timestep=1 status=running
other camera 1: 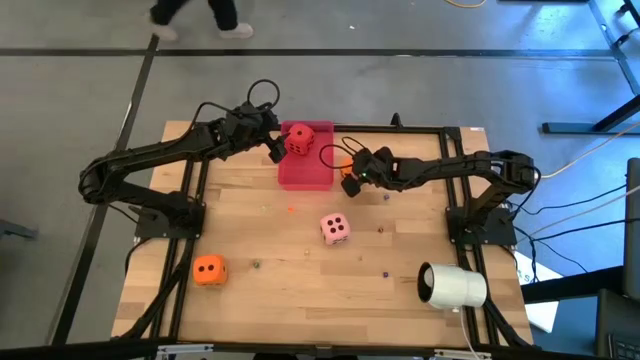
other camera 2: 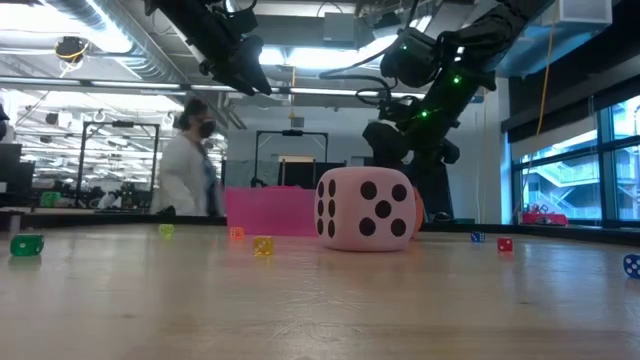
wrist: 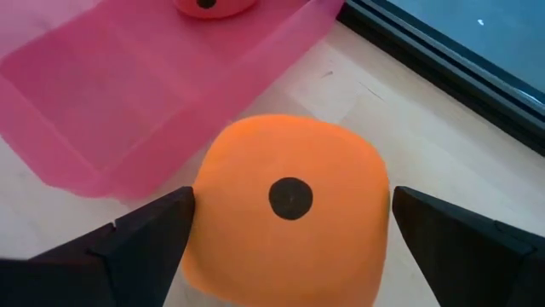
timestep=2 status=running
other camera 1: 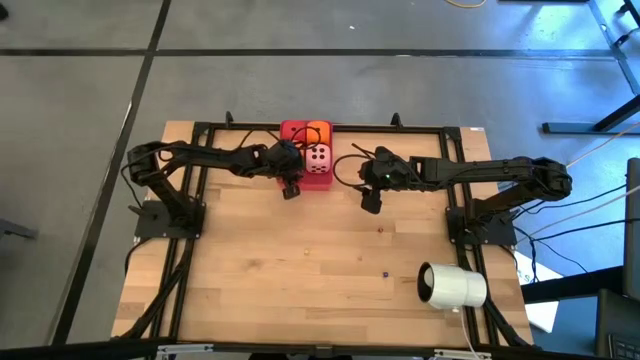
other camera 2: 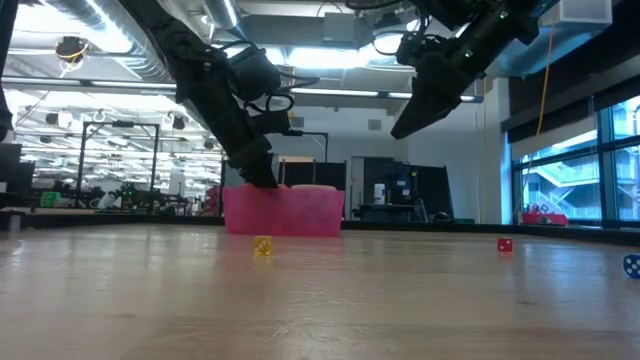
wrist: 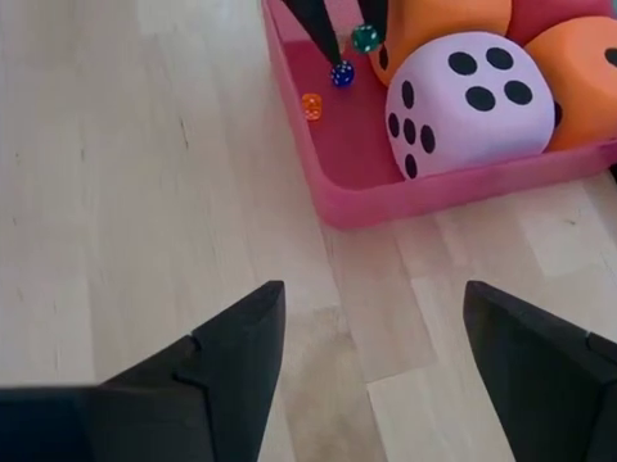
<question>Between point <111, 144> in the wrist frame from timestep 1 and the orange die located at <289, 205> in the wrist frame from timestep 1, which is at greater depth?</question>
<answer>Point <111, 144> in the wrist frame from timestep 1.</answer>
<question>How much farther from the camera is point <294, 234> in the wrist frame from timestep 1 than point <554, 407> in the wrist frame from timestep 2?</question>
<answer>4.1cm.</answer>
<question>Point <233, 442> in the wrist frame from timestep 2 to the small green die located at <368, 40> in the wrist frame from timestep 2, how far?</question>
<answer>26.6cm.</answer>
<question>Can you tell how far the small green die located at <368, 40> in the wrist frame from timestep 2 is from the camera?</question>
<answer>27.5cm.</answer>
